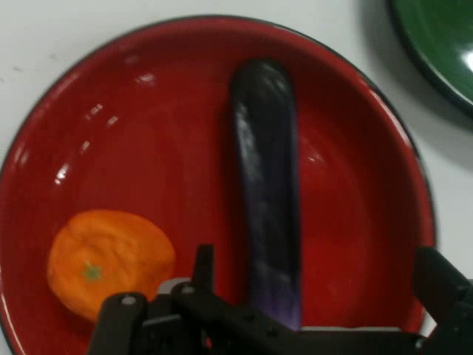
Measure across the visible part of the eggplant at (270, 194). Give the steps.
True size: about 3.2 cm
Opposite edges: (243, 196), (298, 192)
Size in pixels = sqrt((298 - 243)^2 + (196 - 192)^2) = 55 px
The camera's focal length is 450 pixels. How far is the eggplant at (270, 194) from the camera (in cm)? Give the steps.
Distance from the camera = focal length * true size / size in pixels = 450 * 3.2 / 55 = 26.2 cm
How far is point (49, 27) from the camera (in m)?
0.313
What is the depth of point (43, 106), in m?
0.265
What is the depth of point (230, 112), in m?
0.287
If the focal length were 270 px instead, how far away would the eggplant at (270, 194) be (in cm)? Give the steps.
Distance from the camera = focal length * true size / size in pixels = 270 * 3.2 / 55 = 15.7 cm
